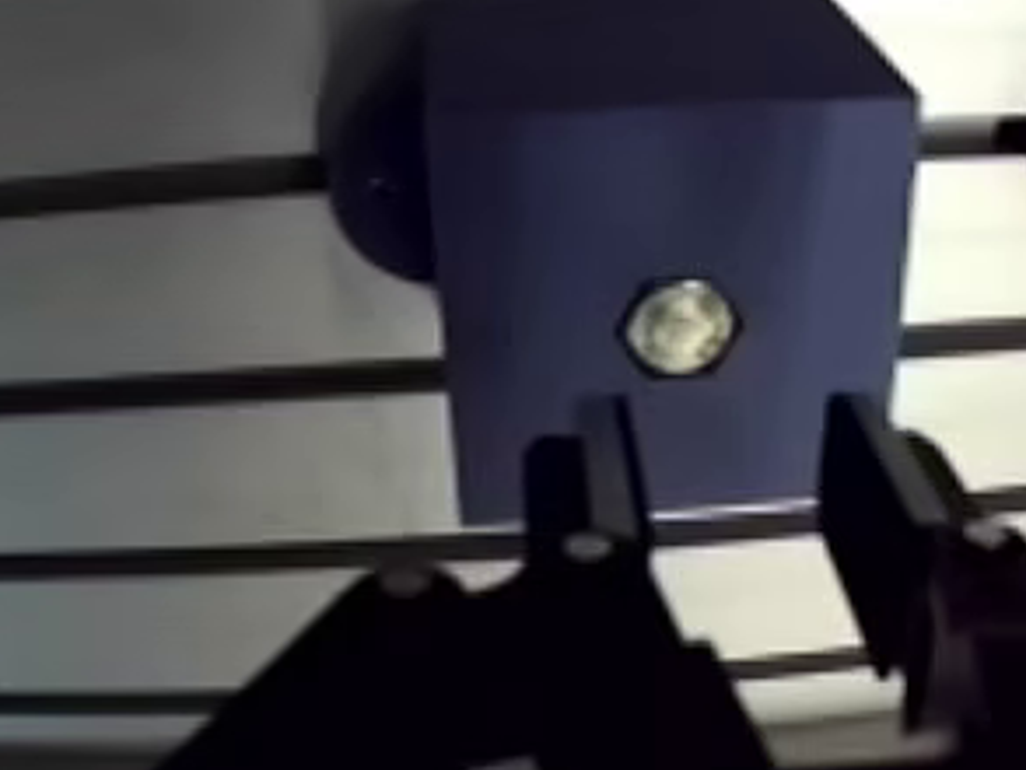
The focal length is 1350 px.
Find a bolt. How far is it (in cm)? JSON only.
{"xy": [677, 320], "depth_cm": 20.8}
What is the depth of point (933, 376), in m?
0.30
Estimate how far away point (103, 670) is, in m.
0.34
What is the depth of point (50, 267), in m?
0.28
